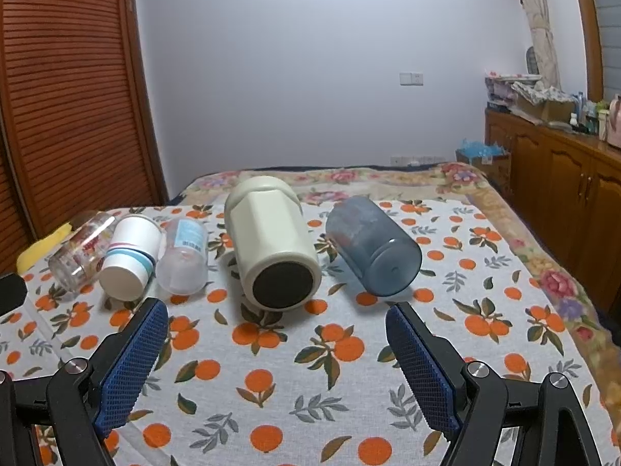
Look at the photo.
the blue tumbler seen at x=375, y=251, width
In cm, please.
6.1
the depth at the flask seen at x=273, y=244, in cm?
25.7
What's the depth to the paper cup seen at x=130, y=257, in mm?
300
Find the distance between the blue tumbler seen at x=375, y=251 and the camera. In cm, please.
26.4
